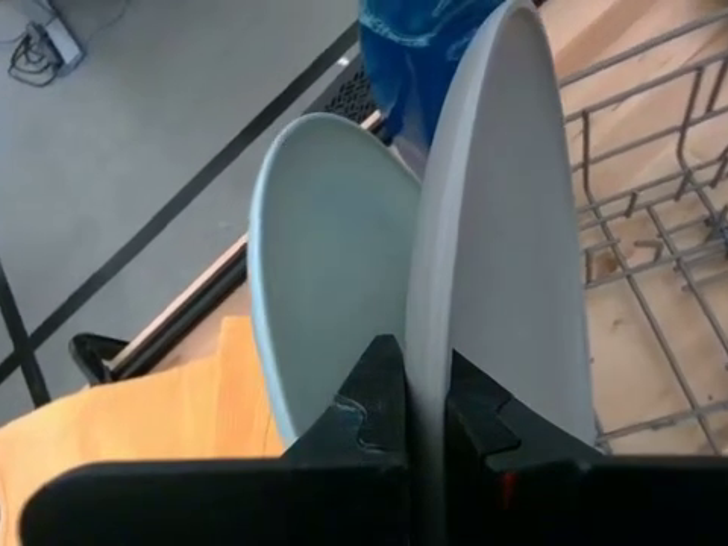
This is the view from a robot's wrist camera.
**From this vantage point, how far off is the lighter plate at [323, 273] in millimetres?**
159 millimetres.

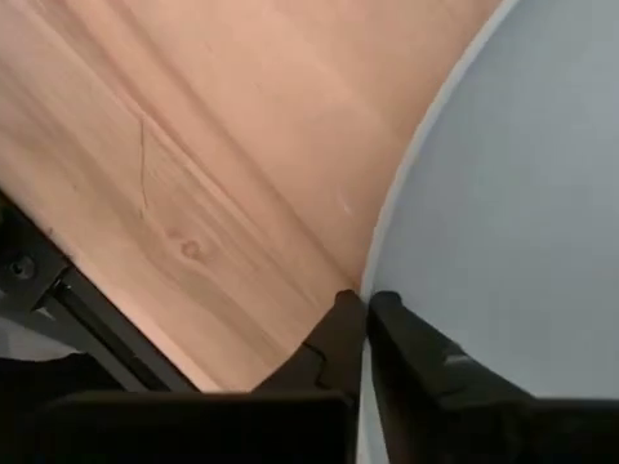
**From this vantage point, how far off is the light blue plate at [569, 193] in millimetres?**
96 millimetres.

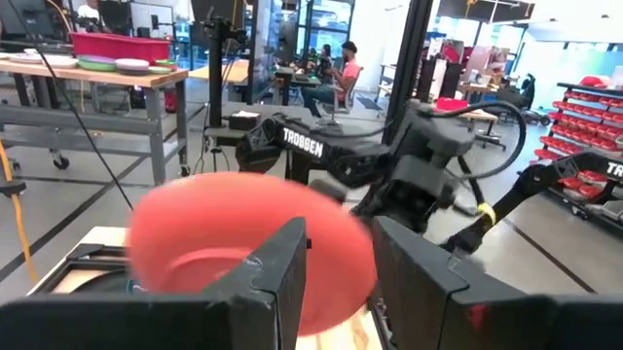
**From this vantage point, how far off is the surface at [44, 153] in millimetres?**
3150 millimetres.

